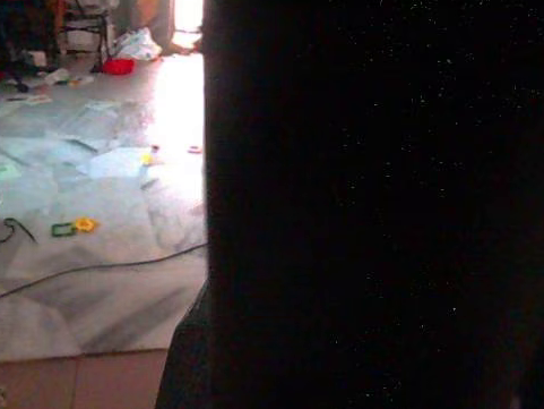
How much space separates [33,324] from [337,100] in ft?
3.871

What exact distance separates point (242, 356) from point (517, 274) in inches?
1.26

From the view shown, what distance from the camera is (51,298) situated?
111.8 cm

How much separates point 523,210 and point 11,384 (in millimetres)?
1086

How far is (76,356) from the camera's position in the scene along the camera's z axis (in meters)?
0.987

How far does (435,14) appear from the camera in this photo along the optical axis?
4.0 cm

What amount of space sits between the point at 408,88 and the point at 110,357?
42.50 inches

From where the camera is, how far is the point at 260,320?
2.11 inches

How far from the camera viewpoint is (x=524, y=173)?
45 mm

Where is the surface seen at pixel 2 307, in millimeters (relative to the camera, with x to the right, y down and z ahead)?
(-642, 245, 1073)

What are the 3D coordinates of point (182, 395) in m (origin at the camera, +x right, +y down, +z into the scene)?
(-0.012, 0.026, 0.062)

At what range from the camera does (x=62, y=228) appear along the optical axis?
1364 millimetres

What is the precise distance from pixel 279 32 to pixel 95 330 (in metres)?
1.136

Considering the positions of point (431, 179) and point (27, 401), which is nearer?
point (431, 179)

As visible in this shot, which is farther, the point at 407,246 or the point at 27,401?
the point at 27,401

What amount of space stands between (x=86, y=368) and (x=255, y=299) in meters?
1.048

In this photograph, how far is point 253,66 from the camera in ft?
0.142

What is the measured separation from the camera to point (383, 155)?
0.045m

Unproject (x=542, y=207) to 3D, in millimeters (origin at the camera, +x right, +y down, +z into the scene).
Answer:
(27, 0, 47)

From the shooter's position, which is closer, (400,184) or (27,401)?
(400,184)

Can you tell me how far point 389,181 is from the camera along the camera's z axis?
0.150 feet
